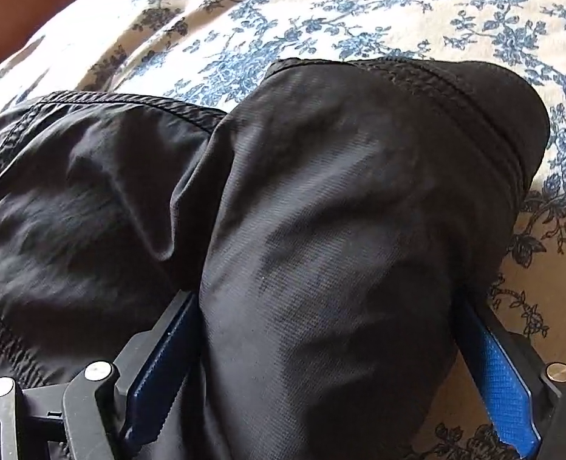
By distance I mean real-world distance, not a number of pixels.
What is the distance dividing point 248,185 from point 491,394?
0.084 metres

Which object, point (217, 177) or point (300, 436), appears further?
point (217, 177)

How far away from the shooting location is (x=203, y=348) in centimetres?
10.3

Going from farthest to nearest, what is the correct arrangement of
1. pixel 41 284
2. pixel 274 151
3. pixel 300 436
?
pixel 41 284 → pixel 274 151 → pixel 300 436

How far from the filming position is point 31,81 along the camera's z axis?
0.353 metres

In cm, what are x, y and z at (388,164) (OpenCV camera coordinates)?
(2.6, -1.6, 8.9)

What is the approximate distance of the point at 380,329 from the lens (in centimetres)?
8.0

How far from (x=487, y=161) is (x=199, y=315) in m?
0.097

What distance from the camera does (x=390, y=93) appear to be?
0.095 m

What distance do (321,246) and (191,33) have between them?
277mm

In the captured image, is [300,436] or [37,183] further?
[37,183]

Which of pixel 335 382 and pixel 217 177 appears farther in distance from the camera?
pixel 217 177

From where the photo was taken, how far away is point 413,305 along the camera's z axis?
8.4 centimetres

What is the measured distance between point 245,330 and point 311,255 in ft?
0.082

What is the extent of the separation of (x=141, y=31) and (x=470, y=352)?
1.160 feet

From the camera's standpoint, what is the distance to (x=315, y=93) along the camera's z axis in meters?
0.098

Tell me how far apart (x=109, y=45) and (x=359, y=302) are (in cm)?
32.3

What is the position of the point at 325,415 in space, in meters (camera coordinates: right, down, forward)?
(0.008, 0.041, 0.075)

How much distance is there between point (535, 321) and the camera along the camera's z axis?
11.2 centimetres

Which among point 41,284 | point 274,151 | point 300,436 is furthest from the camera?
point 41,284

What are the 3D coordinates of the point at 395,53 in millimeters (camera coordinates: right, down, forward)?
(68, -109, 207)

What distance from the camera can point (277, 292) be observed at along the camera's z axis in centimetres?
8.7

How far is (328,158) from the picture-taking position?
0.310 feet
